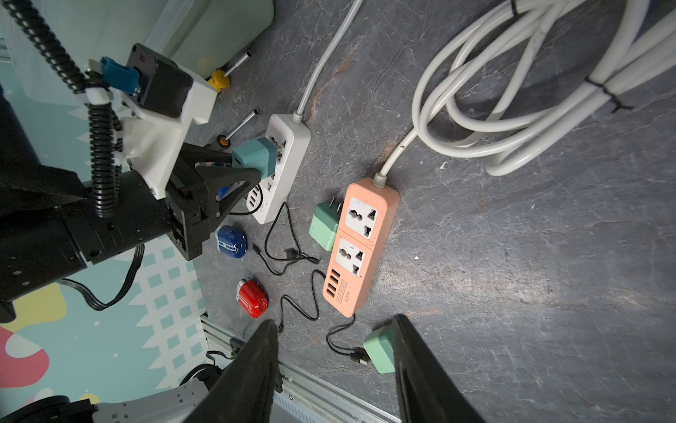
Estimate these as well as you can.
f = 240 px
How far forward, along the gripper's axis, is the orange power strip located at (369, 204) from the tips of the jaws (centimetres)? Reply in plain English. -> The gripper's remaining advance to be level with the orange power strip located at (369, 204) is 15.4 cm.
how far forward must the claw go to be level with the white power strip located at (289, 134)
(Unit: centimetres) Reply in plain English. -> The white power strip located at (289, 134) lies ahead of the gripper tips, along the gripper axis, by 24.0 cm.
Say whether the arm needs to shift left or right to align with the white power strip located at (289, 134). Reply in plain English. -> To center on the white power strip located at (289, 134), the arm must translate left.
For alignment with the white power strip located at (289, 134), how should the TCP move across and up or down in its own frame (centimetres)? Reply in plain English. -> To line the gripper up with the white power strip located at (289, 134) in its own frame, it should move 5.6 cm to the left and 2.9 cm up.
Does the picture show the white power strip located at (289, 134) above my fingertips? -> Yes.
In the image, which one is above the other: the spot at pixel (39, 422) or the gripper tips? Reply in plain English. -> The gripper tips appear above the spot at pixel (39, 422) in the image.
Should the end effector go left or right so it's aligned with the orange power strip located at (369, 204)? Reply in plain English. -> The side of the gripper that the orange power strip located at (369, 204) is on is the right.
